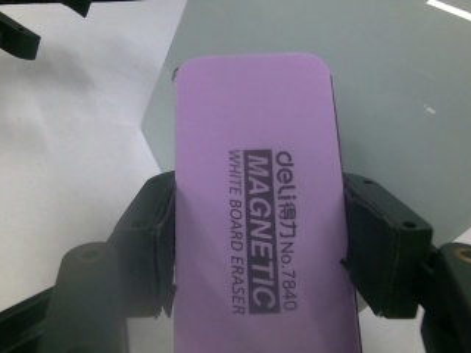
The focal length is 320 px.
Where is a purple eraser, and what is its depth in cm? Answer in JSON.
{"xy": [265, 296], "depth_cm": 7.9}
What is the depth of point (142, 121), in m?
0.28
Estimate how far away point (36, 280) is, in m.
0.18
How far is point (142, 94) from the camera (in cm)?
31.4
